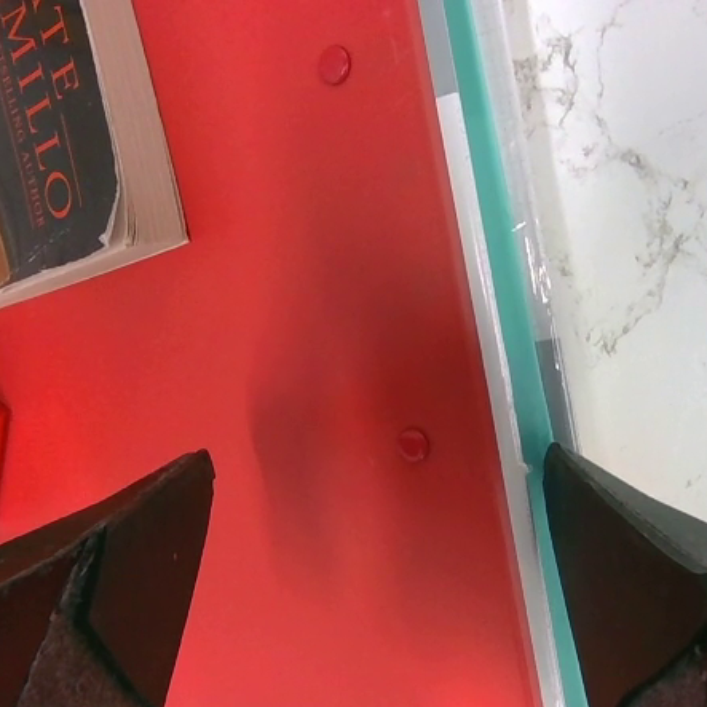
<question>To put the book dead centre, is aiming the camera a bit more to the right the correct fix?</question>
<answer>no</answer>
<question>Which way should the book be pushed to move it toward the middle of the photo, right or left?</question>
<answer>right</answer>
